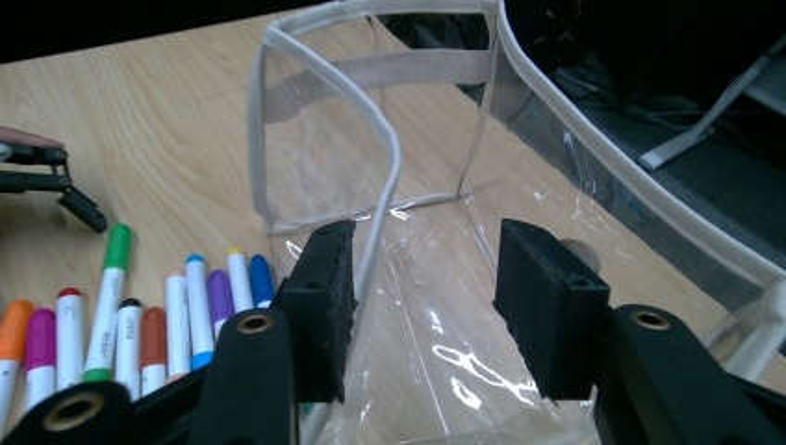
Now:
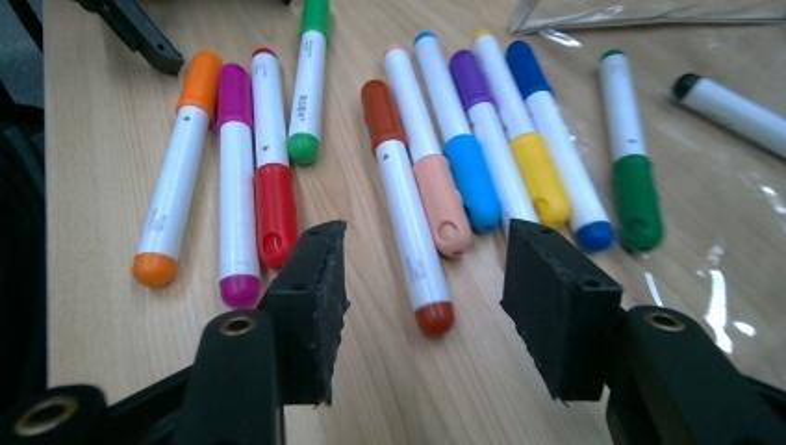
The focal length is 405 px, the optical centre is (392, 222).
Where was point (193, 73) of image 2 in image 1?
[7, 324]
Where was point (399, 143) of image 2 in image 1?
[159, 365]
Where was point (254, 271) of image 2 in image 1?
out of view
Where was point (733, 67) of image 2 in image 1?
[414, 244]
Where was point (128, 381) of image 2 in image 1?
out of view
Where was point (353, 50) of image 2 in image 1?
[145, 271]
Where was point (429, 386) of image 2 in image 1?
out of view
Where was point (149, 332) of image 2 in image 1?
out of view
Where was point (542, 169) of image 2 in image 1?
hidden
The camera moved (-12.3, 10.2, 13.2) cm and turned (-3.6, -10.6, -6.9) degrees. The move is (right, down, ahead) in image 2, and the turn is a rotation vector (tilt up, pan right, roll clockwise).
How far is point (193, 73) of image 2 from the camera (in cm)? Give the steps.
Match in image 1: (7, 324)
Lens distortion: small
With the camera's turn undone = (7, 324) rotated by (3.6, 10.6, 6.9) degrees = (126, 249)
Parallax in y = 249 - 73 = 176 px
Pixels from centre = 249 - 222 = 27 px
Depth = (focal length · move down - pixels from centre · move ahead) / parallax = (405 · 10.2 - 27 · 13.2) / 176 = (4131 - 356.4) / 176 = 3774.6 / 176 = 21.4 cm
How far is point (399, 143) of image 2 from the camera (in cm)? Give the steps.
Match in image 1: (159, 365)
Lens distortion: small
With the camera's turn undone = (159, 365) rotated by (3.6, 10.6, 6.9) degrees = (241, 305)
Parallax in y = 305 - 143 = 162 px
Pixels from centre = 305 - 222 = 83 px
Depth = (focal length · move down - pixels from centre · move ahead) / parallax = (405 · 10.2 - 83 · 13.2) / 162 = (4131 - 1095.6) / 162 = 3035.4 / 162 = 18.7 cm
